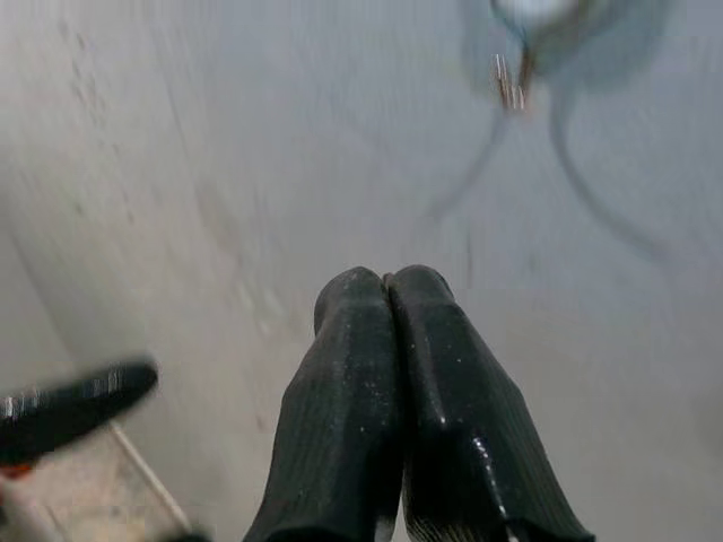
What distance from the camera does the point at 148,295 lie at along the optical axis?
54.7 cm

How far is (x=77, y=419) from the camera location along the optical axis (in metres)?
0.17

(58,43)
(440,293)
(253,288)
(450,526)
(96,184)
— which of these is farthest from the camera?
(96,184)

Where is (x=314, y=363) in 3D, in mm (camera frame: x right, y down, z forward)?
(-6, 14, 65)

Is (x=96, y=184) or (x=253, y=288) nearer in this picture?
(x=253, y=288)

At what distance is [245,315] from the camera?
1.139 ft

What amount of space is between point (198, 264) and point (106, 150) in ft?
0.56

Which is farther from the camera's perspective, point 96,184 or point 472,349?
point 96,184

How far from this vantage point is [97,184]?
20.33 inches

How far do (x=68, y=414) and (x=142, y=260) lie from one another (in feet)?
1.21

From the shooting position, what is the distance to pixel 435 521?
6.1cm

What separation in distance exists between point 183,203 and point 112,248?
0.30 m

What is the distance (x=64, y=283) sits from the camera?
3.351ft

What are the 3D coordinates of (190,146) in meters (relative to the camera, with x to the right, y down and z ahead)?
(-0.113, -0.079, 0.312)

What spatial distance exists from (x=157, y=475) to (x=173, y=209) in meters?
0.98

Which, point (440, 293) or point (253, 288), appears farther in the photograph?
point (253, 288)

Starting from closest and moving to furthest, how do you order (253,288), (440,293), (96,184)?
(440,293), (253,288), (96,184)

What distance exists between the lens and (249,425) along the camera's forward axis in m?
0.44

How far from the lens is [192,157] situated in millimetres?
315

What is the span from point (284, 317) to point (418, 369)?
24.5 cm

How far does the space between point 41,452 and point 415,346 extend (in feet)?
0.56

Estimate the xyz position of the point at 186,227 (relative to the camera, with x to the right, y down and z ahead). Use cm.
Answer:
(-13.8, -2.8, 37.2)

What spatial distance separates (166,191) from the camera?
0.38 metres
